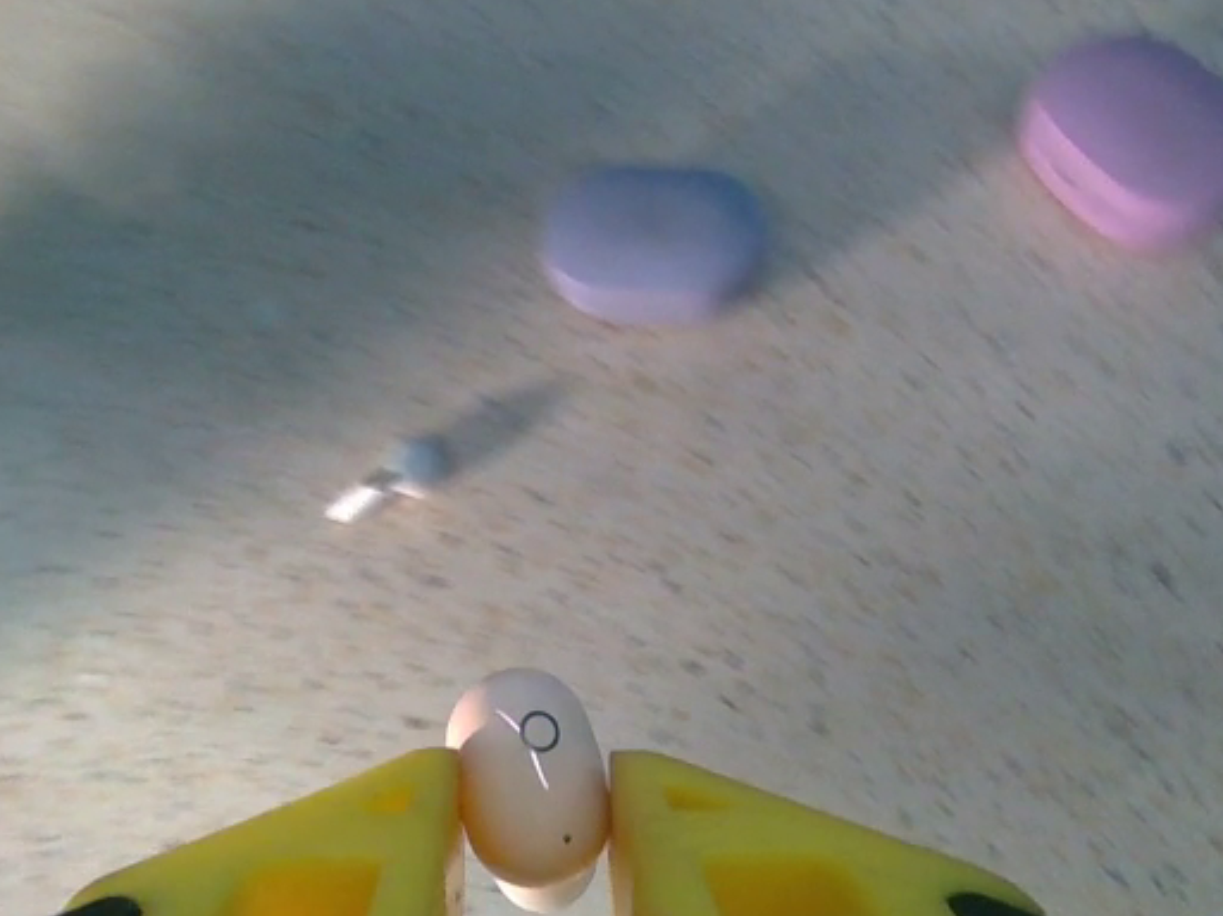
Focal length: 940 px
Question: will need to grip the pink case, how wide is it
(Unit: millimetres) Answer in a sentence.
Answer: It measures about 58 millimetres.

